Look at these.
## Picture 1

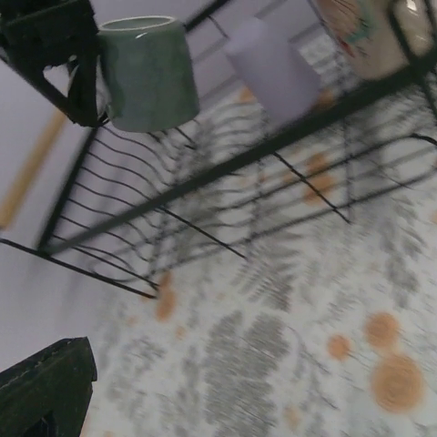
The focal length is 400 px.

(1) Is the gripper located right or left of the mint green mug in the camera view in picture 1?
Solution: right
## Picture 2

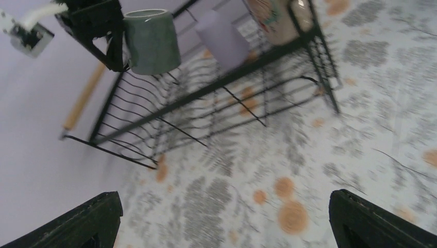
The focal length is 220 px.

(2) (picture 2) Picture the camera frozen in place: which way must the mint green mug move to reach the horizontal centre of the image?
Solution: right
